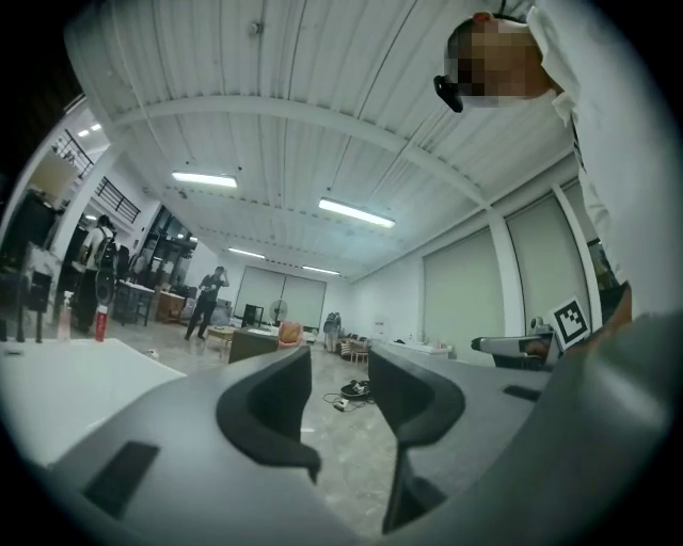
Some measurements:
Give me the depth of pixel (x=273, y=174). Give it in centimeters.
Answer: It's 209.4cm away.
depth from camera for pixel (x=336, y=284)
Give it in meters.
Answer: Looks like 5.738m.
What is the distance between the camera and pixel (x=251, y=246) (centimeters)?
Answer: That's 447.8cm.
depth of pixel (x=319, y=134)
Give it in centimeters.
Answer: I'd say 150.2cm.
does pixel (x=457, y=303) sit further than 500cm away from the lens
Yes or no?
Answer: No.
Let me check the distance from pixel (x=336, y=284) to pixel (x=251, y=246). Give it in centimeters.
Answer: About 309.6cm, straight-line.
